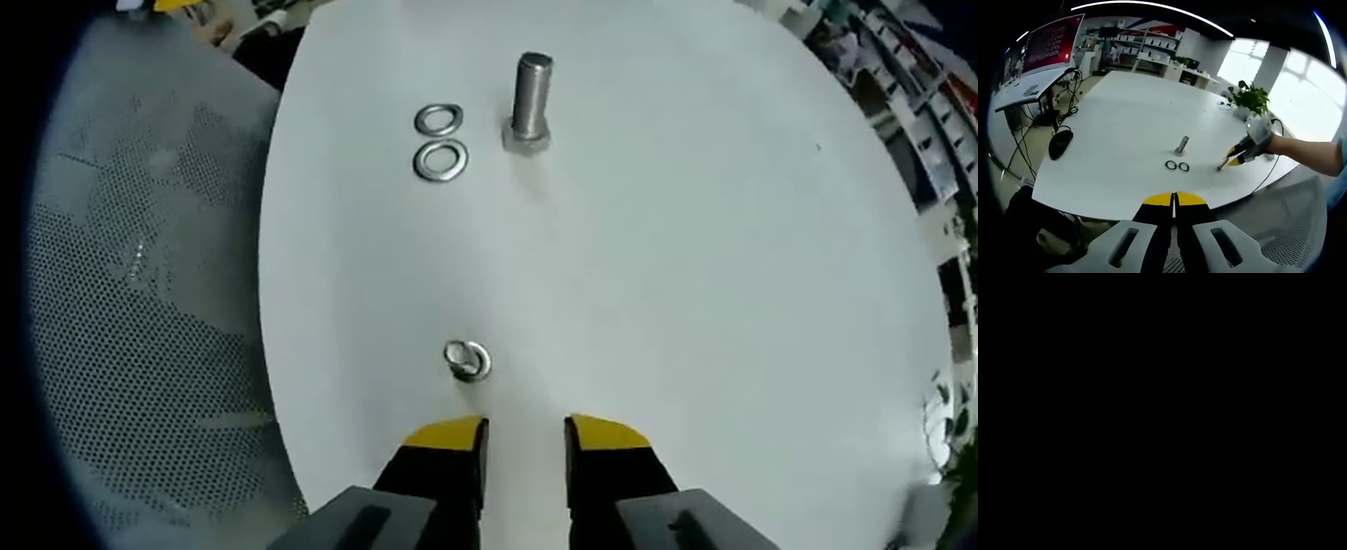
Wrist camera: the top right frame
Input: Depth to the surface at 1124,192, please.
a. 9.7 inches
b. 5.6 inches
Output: a
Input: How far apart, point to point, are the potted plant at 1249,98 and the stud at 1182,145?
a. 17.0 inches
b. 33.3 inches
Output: b
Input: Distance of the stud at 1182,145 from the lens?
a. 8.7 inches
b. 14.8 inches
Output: b
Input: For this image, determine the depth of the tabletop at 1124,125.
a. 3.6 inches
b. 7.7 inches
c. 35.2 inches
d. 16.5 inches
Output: d
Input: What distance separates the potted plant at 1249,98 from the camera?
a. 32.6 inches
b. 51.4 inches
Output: a
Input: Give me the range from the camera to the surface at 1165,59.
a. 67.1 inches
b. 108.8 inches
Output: b
